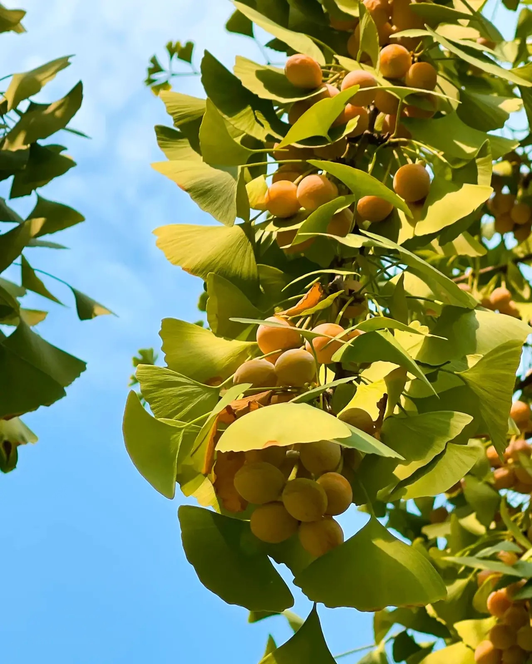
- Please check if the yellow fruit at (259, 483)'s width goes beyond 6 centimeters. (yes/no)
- No.
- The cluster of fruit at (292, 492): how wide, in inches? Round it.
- 3 inches.
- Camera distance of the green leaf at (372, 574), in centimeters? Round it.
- 52 centimeters.
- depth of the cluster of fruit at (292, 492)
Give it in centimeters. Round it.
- 53 centimeters.
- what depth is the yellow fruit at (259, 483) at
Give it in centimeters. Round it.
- 53 centimeters.
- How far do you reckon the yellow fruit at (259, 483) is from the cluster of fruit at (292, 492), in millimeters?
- 17 millimeters.
